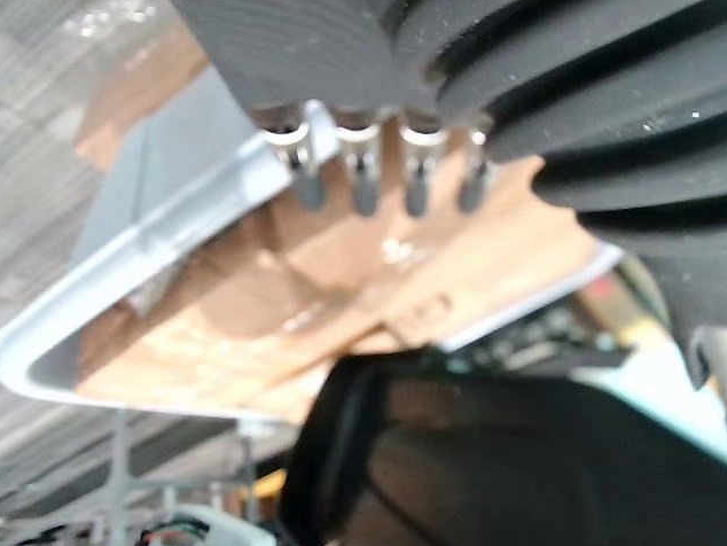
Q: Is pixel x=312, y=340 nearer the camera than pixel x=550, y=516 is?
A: No
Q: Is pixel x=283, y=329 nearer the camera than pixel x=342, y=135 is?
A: No
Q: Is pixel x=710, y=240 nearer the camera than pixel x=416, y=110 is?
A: Yes
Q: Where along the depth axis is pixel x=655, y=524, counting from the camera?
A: About 10.1 centimetres
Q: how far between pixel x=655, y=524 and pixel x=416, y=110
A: About 14.4 centimetres
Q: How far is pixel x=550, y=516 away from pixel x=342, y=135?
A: About 15.0 centimetres
